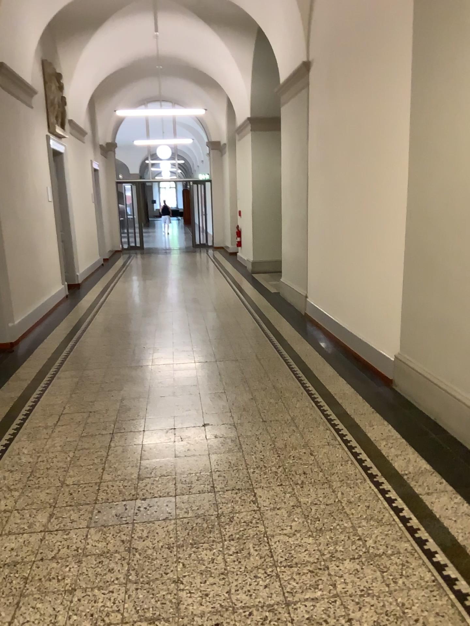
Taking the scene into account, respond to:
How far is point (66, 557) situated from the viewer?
7.25 ft

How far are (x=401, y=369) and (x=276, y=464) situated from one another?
1511 millimetres

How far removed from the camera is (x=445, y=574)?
80.5 inches

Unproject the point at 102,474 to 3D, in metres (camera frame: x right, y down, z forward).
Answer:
(-0.73, 0.90, 2.87)

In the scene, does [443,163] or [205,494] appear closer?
[205,494]

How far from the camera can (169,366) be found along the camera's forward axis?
470 centimetres

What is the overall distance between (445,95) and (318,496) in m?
2.44

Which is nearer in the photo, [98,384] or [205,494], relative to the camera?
[205,494]

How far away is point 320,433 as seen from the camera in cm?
332

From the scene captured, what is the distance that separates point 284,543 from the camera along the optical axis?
7.42ft

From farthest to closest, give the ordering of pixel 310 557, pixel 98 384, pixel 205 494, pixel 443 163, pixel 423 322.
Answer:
pixel 98 384 → pixel 423 322 → pixel 443 163 → pixel 205 494 → pixel 310 557

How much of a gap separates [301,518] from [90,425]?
1679 mm

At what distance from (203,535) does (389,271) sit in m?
2.61

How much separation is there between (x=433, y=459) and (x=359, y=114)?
3026 millimetres

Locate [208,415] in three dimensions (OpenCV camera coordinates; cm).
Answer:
(-19, 73, 362)

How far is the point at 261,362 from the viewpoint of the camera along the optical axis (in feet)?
15.7

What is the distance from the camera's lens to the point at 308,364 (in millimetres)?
4719

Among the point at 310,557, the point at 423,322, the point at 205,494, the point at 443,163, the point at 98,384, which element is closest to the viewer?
the point at 310,557

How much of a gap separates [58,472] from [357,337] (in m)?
2.99

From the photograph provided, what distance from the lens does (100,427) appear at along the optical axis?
11.3 feet

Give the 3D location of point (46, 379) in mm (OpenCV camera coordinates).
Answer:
(-1617, 580, 4434)

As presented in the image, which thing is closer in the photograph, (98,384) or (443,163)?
(443,163)

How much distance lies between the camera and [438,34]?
318 centimetres
